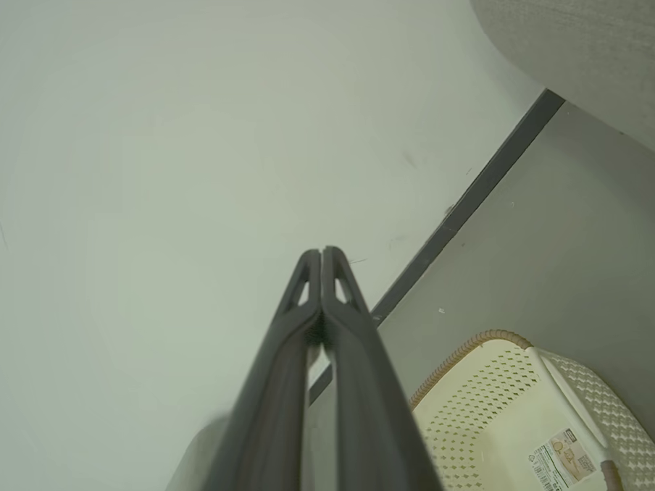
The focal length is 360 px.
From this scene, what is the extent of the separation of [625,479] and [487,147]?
0.487 metres

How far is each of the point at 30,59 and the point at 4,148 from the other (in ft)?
0.463

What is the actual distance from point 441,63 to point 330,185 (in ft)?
0.804

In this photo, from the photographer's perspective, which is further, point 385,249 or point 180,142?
point 385,249

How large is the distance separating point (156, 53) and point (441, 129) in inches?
16.85

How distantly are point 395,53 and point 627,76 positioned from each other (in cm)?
34.3

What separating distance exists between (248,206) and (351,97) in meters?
0.247

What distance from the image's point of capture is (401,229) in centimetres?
73.3

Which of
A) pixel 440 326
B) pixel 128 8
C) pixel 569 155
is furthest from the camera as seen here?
pixel 440 326

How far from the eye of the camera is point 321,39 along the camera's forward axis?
17.98 inches

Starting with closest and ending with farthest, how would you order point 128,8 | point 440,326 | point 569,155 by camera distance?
point 128,8, point 569,155, point 440,326

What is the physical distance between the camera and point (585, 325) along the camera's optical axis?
0.445 metres

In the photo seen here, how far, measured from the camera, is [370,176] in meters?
0.628

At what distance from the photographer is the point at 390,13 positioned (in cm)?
45.0

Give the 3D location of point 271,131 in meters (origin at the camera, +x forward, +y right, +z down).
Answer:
(0.534, -0.084, -0.172)

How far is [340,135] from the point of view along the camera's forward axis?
561mm

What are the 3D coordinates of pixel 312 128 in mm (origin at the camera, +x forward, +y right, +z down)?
(543, -23, -178)

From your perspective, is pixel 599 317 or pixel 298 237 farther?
pixel 298 237

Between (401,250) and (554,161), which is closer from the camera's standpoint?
(554,161)

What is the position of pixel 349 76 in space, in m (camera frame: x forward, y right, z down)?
(0.498, 0.030, -0.235)

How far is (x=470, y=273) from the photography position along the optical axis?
0.618 m

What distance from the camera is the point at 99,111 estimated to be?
0.463m

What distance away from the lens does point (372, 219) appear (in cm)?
69.8
